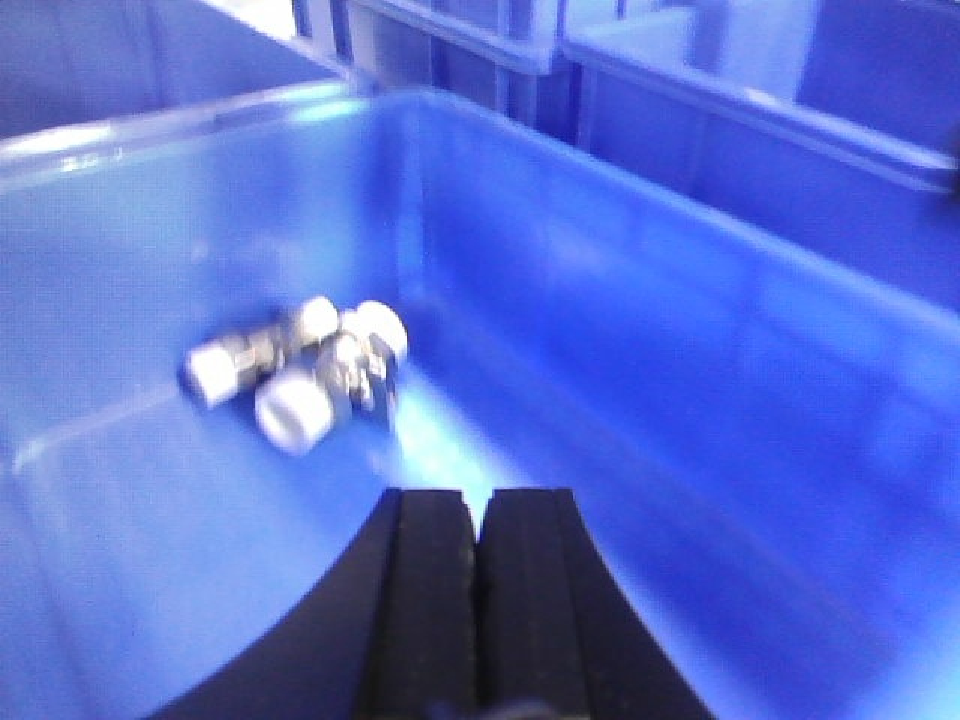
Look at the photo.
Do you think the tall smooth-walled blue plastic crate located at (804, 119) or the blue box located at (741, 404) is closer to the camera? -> blue box
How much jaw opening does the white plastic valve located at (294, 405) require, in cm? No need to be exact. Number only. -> 4
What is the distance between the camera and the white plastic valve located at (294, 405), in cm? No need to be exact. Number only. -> 42
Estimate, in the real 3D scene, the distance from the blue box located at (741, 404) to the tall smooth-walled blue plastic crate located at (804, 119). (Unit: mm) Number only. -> 198
